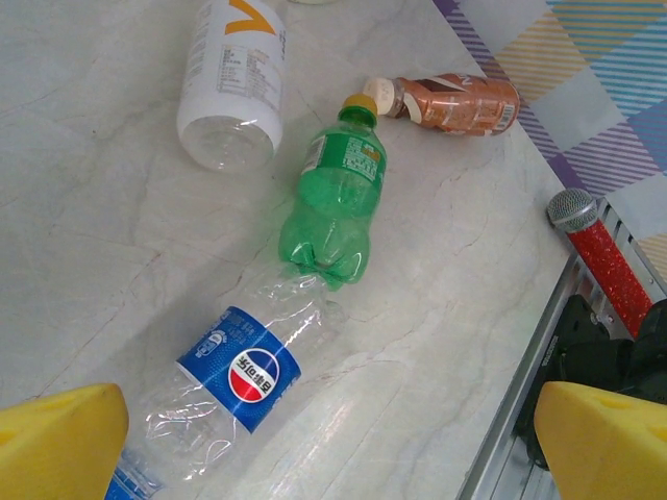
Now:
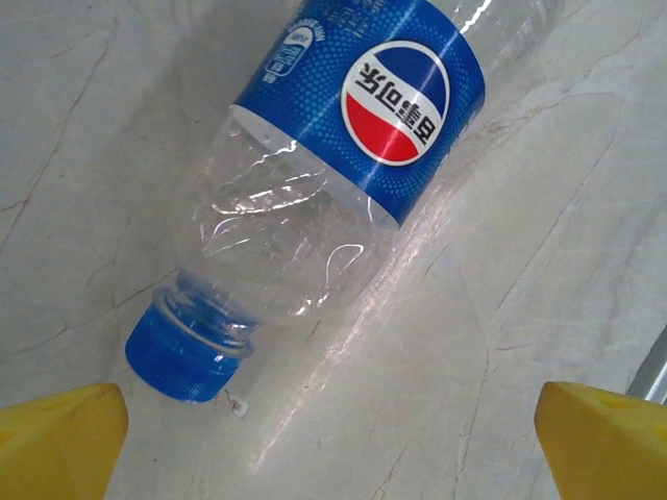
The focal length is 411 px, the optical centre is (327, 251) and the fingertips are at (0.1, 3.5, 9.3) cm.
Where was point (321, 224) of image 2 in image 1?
[210, 428]
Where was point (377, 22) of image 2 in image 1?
[250, 339]
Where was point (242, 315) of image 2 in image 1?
[156, 477]
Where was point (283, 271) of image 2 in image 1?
[185, 452]
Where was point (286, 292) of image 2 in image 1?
[183, 464]
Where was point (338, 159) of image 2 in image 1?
[222, 397]
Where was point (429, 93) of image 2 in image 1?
[269, 371]
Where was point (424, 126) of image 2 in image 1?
[265, 385]
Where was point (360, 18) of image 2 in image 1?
[243, 336]
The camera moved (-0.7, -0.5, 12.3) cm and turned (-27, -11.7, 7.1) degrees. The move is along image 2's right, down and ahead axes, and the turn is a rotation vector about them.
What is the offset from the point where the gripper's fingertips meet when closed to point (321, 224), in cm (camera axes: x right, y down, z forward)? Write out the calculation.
In image 1: (210, 428)
Lens distortion: small
Corrected for the turn = (210, 428) rotated by (27, 11.7, -7.1) degrees = (313, 229)
Disparity in x = 313 - 321 = -8 px, too small to triangulate
Depth ~ 10.0 cm
Right of the camera = (x - centre x) * depth / focal length = (321 - 327) * 10.0 / 411 = -0.1 cm
Down from the camera = (y - centre y) * depth / focal length = (224 - 251) * 10.0 / 411 = -0.7 cm
Offset = (right, down, depth) - fingertips = (-0.1, -0.7, 10.0) - (0.1, 3.5, 9.3) = (-0.2, -4.2, 0.7) cm
Between the fingers? no
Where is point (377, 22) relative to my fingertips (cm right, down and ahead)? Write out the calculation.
In image 1: (250, 339)
Lens distortion: small
Corrected for the turn = (250, 339) rotated by (27, 11.7, -7.1) degrees = (335, 145)
Disparity in y = 145 - 22 = 123 px
Pixels from centre = 145 - 251 = -106 px
Depth = (focal length * move down - pixels from centre * move ahead) / disparity = (411 * (-0.5) - (-106) * 12.3) / 123 = (-205.5 - (-1303.8)) / 123 = 1098.3 / 123 = 8.9 cm
Right of the camera = (x - centre x) * depth / focal length = (377 - 327) * 8.9 / 411 = 1.1 cm
Down from the camera = (y - centre y) * depth / focal length = (22 - 251) * 8.9 / 411 = -5.0 cm
Offset = (right, down, depth) - fingertips = (1.1, -5.0, 8.9) - (0.1, 3.5, 9.3) = (1.0, -8.5, -0.4) cm
Between the fingers? no
